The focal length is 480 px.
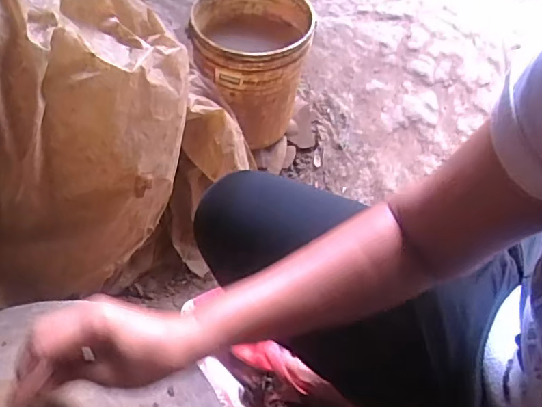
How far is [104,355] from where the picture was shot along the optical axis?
0.998 feet

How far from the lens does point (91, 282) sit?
0.561 metres

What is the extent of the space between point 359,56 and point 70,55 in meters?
0.674

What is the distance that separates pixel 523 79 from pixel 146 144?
35.1cm

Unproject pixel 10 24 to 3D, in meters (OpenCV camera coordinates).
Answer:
(-0.203, -0.139, 0.349)

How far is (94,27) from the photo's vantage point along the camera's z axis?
0.481 meters

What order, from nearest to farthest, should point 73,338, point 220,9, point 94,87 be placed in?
point 73,338, point 94,87, point 220,9

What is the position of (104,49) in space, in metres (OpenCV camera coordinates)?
(-0.175, -0.161, 0.481)

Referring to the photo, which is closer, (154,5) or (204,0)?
(204,0)

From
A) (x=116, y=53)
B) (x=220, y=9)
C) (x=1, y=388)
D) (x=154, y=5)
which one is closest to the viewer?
(x=1, y=388)

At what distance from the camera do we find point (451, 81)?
95.0 cm

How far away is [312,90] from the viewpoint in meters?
0.917

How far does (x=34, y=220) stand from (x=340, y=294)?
0.318 metres

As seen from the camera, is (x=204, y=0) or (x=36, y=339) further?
(x=204, y=0)

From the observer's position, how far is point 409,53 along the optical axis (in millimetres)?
961

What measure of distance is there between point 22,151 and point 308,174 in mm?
541

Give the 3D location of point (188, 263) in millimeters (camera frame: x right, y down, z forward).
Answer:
(-130, 93, 749)

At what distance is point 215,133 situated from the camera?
2.049 ft

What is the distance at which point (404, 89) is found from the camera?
0.934 m

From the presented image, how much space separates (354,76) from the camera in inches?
37.63

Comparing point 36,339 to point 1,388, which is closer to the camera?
point 36,339

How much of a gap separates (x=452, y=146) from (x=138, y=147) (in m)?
0.640

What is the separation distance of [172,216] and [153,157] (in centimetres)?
21.7
